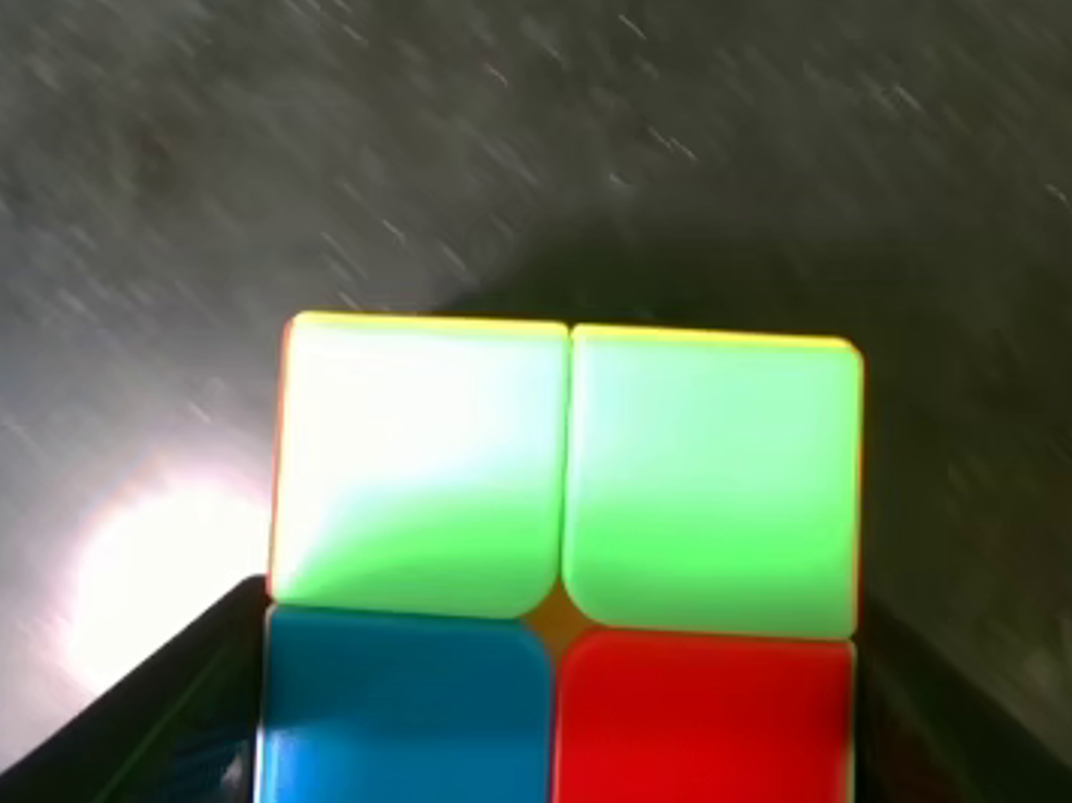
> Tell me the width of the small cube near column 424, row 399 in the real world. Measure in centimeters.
2.5 cm
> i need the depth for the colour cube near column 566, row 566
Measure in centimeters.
8.5 cm
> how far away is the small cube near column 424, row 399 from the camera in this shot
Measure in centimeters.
8.7 cm
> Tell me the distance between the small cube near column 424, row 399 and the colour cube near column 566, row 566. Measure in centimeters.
1.9 cm
